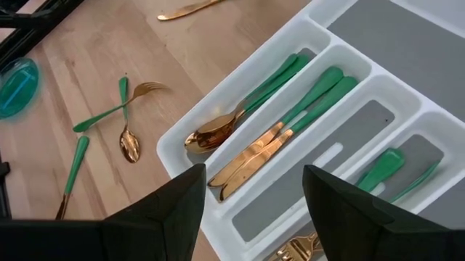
Give the sideways, vertical and forward/back distances from the fingertips to the teal handle at <331, 76>. Roughly is fine. -> right: 11 centimetres / up: 2 centimetres / forward: 21 centimetres
How far to the side of the end effector does the green handle at <83, 142> lie? Roughly is fine. -> left: 28 centimetres
Question for the scene: gripper goes 20 centimetres ahead in its facing direction — is the green handle at <83, 142> still beyond it? -> yep
With 10 centimetres more along my pointing direction, would I still be short of the shiny gold metal blade at <252, 149>? -> yep
